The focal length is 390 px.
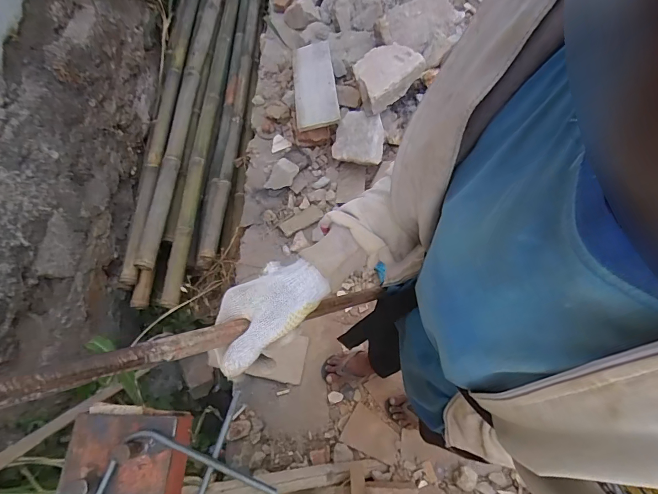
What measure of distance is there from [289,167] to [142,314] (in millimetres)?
988

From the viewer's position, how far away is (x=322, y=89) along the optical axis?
1588 mm

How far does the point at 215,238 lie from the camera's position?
1614mm

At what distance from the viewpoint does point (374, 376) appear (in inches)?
52.72

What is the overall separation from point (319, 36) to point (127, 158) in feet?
3.390

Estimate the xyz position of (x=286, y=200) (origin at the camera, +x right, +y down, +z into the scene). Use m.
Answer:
(-0.170, -0.188, 1.557)

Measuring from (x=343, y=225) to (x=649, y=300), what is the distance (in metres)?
0.294

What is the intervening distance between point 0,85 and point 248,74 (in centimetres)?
111.1

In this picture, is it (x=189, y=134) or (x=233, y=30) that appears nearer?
(x=189, y=134)

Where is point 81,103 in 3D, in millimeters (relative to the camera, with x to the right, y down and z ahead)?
(-919, -535, 1439)

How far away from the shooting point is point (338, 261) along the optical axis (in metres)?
0.408

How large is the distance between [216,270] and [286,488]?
33.37 inches

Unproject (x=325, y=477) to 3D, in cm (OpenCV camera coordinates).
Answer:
(-1.1, 69.3, 116.4)

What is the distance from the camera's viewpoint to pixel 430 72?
1558 millimetres

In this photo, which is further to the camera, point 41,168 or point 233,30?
point 233,30

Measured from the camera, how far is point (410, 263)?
55.0 cm

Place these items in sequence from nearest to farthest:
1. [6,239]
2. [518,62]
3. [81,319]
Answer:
[518,62] < [6,239] < [81,319]

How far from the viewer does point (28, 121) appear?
1261mm

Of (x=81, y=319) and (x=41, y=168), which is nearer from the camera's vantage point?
(x=41, y=168)

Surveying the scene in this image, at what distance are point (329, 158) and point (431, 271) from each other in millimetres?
1371

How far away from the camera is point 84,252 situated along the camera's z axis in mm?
1449

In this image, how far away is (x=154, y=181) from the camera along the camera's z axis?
171.0 centimetres

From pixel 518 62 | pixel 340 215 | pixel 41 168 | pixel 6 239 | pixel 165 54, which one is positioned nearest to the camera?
pixel 518 62
